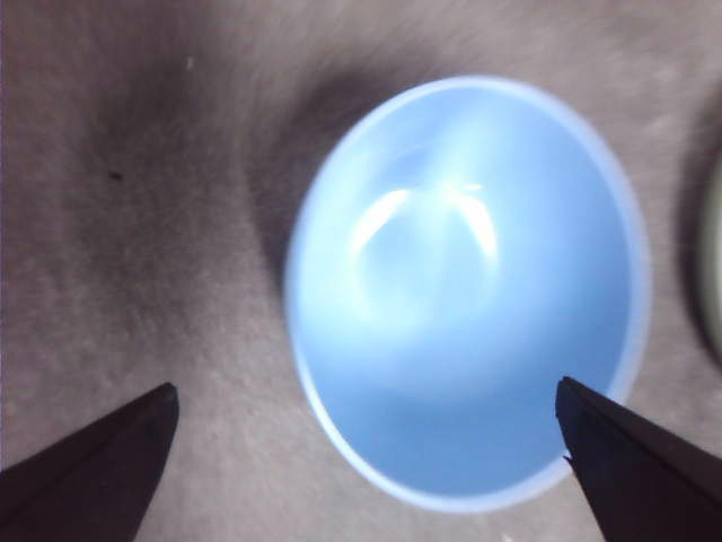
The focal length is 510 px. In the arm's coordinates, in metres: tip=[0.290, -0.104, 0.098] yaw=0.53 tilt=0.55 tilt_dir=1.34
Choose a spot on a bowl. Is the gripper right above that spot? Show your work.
Bowl: at (467, 265)
Spot straight below the gripper: (291, 355)
Offset right in the image ≈ 0.077 m
Offset up in the image ≈ 0.035 m
Image right, in the arm's axes = (cos(yaw), sin(yaw)) = (cos(0.53), sin(0.53)) = (0.863, 0.506)
Image up, in the arm's axes = (-sin(yaw), cos(yaw)) = (-0.506, 0.863)
Move = offset right × image right + offset up × image up = 0.077 × (0.863, 0.506) + 0.035 × (-0.506, 0.863) = (0.049, 0.069) m
Target = tip + move = (0.290, -0.104) + (0.049, 0.069) = (0.339, -0.035) m
Distance to move = √(0.049² + 0.069²) = 0.085 m
Lined up (within 0.02 m)? 0.085 ≥ 0.02, so no
